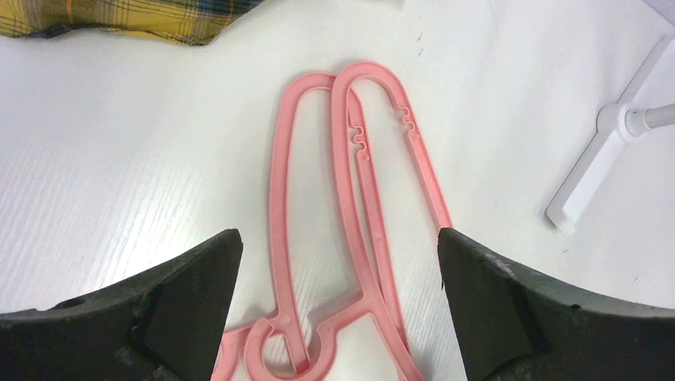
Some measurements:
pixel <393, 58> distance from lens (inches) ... 13.6
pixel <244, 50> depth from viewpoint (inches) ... 11.6
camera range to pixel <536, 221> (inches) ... 15.8
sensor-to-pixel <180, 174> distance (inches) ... 10.8
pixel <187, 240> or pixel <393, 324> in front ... pixel <187, 240>
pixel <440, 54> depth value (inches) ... 14.4
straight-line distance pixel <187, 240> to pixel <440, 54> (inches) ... 12.2
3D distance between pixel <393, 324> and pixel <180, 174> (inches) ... 9.1
